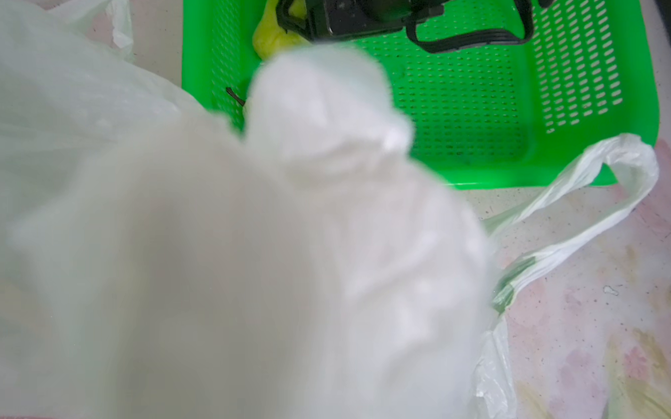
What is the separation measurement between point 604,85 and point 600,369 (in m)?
0.261

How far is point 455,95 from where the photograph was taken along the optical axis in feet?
1.186

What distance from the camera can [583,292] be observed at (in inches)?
14.45

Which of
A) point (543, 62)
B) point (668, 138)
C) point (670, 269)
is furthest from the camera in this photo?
point (668, 138)

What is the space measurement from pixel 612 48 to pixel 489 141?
0.121 meters

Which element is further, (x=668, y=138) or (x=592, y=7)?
(x=668, y=138)

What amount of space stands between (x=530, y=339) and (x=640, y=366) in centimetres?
12.7

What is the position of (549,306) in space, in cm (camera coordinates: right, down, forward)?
(21.6, 9.2, 35.7)

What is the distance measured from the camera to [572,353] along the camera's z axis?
1.166 feet

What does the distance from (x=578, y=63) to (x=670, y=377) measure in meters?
0.319

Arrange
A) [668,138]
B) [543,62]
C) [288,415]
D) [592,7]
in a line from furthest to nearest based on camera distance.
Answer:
[668,138] > [543,62] > [592,7] > [288,415]

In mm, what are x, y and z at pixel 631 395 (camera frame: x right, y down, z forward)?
(298, 176, 362)

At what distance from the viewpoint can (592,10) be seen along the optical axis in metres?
0.323

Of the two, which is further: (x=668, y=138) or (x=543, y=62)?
(x=668, y=138)

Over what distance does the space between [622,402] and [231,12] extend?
1.688 feet

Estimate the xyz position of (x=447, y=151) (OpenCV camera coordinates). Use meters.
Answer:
(0.114, -0.057, 0.354)

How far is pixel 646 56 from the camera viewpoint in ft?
0.971

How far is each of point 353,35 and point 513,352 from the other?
31.3cm

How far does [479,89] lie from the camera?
369mm

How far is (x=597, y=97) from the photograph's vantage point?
0.321 m

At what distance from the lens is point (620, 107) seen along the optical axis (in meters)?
0.307

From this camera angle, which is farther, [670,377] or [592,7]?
[670,377]

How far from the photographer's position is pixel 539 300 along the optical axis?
356 mm
